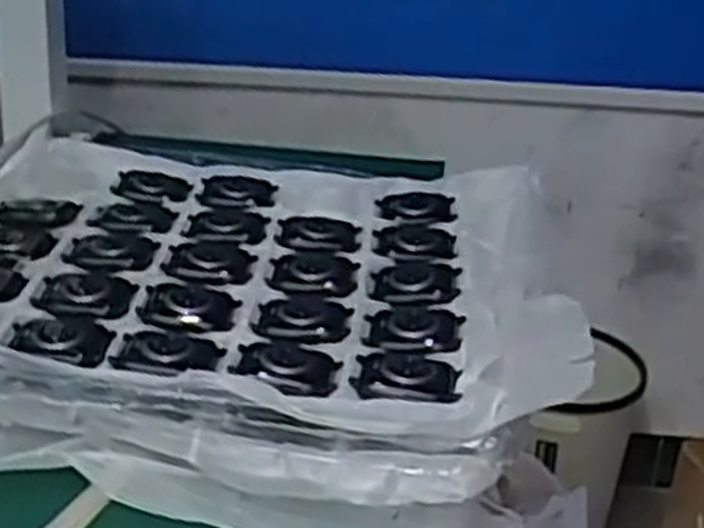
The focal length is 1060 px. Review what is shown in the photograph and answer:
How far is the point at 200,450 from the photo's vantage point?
17.83 inches

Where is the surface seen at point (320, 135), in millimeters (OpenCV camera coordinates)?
(-34, -136, 1114)

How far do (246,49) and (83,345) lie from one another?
774 mm

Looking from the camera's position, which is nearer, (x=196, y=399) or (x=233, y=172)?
(x=196, y=399)

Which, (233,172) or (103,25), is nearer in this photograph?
(233,172)

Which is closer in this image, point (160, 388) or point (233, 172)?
point (160, 388)

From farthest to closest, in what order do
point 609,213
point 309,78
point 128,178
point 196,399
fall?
point 609,213 → point 309,78 → point 128,178 → point 196,399

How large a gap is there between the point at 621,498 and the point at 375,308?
907 mm

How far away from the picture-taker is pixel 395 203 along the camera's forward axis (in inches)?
23.79

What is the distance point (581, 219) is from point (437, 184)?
0.562 metres

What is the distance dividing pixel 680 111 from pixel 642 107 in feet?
0.120

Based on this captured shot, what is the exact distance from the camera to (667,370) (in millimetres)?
1258

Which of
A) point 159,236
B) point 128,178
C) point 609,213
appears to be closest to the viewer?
point 159,236

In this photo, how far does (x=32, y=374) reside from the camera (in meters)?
0.448

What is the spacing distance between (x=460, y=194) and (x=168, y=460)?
23.8 centimetres

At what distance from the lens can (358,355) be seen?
1.575 feet

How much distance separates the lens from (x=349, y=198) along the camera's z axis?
599mm

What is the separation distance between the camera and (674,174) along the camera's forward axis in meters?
1.086

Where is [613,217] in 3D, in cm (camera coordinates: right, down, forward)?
(27.3, -5.0, 113.2)

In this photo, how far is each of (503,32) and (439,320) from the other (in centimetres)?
61.5

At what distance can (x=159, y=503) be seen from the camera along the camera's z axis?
1.443ft

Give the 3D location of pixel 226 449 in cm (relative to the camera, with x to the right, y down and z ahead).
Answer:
(-5.4, 7.9, 45.0)

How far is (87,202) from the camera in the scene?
1.926ft
